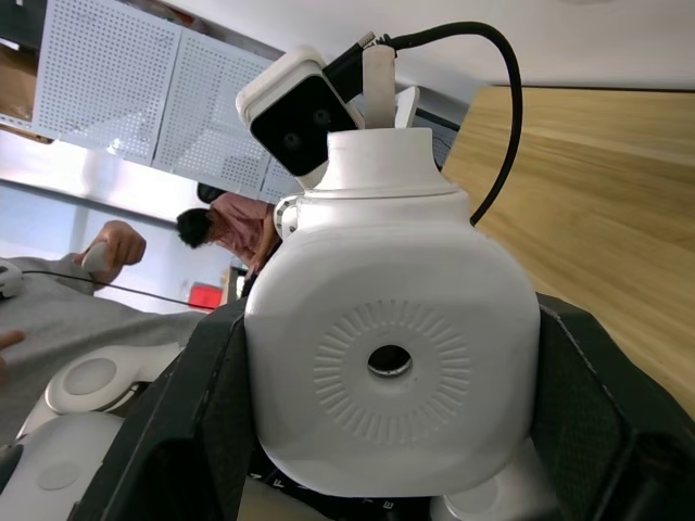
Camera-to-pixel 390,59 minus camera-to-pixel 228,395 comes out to 1.0 inches.
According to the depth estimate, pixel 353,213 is 3.2 inches from the camera.
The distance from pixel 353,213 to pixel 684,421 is 2.4 inches.
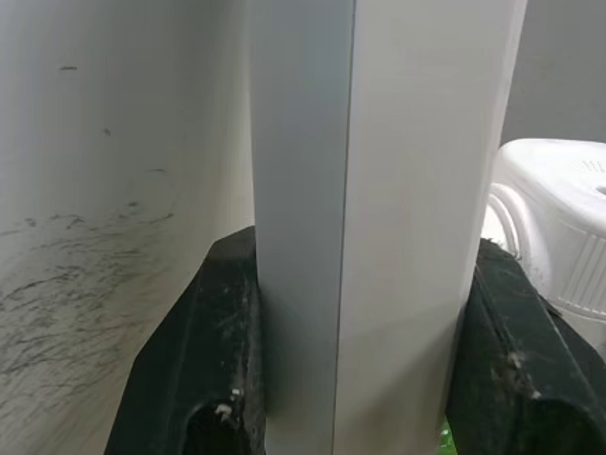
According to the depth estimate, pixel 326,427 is 3.0 inches from the camera.
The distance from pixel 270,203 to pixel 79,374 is 3.3 inches.
